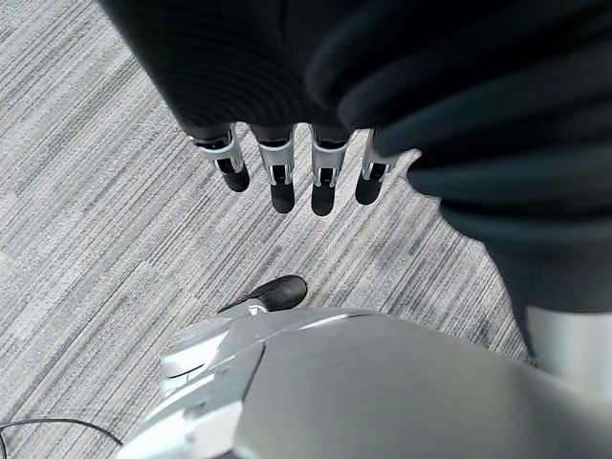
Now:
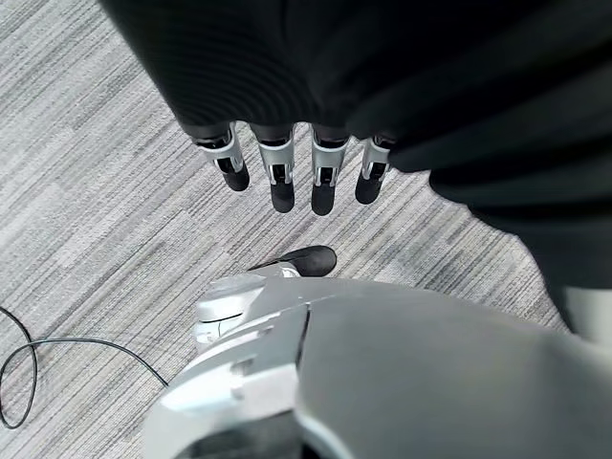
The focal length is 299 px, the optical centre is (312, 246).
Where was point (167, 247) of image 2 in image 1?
[130, 301]
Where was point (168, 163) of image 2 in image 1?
[121, 216]
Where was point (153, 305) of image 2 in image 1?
[122, 365]
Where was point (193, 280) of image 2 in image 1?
[162, 332]
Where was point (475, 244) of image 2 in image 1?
[436, 251]
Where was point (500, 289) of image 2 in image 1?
[465, 291]
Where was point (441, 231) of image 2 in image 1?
[402, 244]
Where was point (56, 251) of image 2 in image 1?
[11, 323]
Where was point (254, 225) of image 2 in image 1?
[219, 265]
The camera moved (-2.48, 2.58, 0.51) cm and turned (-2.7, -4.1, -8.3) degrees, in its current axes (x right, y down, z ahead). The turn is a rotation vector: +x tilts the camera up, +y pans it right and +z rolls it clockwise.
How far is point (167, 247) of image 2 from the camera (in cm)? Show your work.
Same point in image 1: (130, 301)
Lens distortion: small
Without the rotation = (130, 301) rotated by (2.7, 4.1, 8.3) degrees = (154, 261)
Shift in y = 261 − 247 = 14 px
Pixels from centre = 261 − 246 = 15 px
Depth = (focal length × move down − pixels from centre × move ahead) / shift = (299 × 2.58 − 15 × 0.51) / 14 = (771.42 − 7.65) / 14 = 763.77 / 14 = 54.6 cm
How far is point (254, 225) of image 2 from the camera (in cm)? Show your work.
Same point in image 1: (219, 265)
Lens distortion: small
Without the rotation = (219, 265) rotated by (2.7, 4.1, 8.3) degrees = (241, 239)
Shift in y = 239 − 225 = 14 px
Pixels from centre = 239 − 246 = -7 px
Depth = (focal length × move down − pixels from centre × move ahead) / shift = (299 × 2.58 − (-7) × 0.51) / 14 = (771.42 − (-3.57)) / 14 = 774.99 / 14 = 55.4 cm
